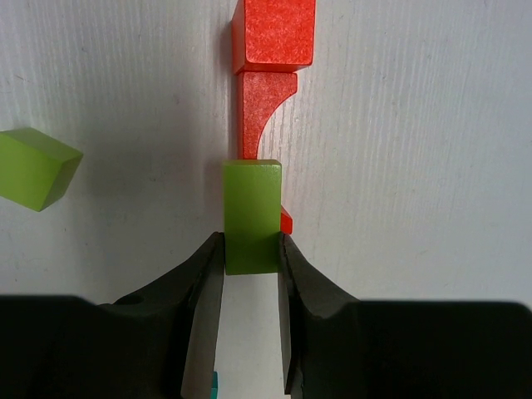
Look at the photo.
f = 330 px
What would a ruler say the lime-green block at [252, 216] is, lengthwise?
Approx. 5.1 cm
